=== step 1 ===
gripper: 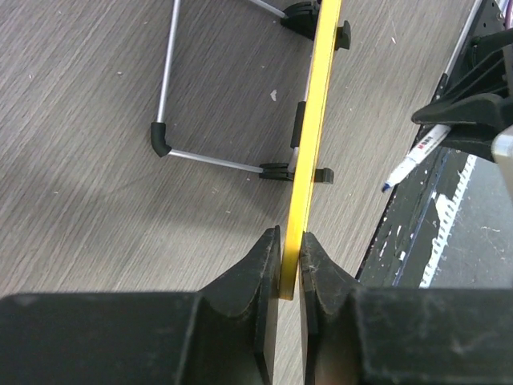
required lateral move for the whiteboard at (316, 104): right
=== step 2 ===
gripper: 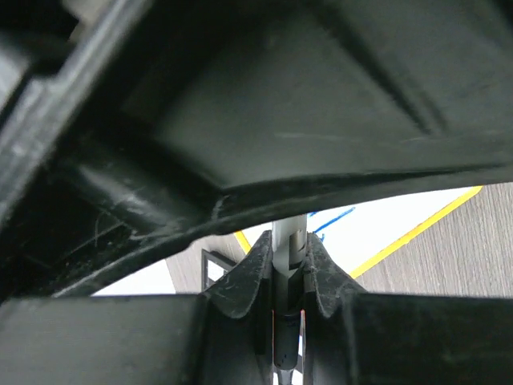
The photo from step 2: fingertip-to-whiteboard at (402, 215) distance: 16.2 cm
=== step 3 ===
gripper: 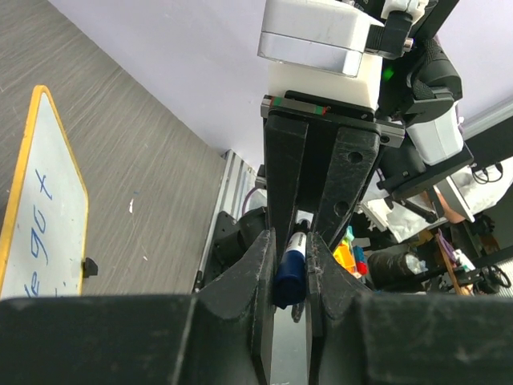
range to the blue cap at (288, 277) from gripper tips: 3.4 cm
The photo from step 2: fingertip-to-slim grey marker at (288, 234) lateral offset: right by 0.1 cm
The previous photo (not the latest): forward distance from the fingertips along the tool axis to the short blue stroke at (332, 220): 7.6 cm
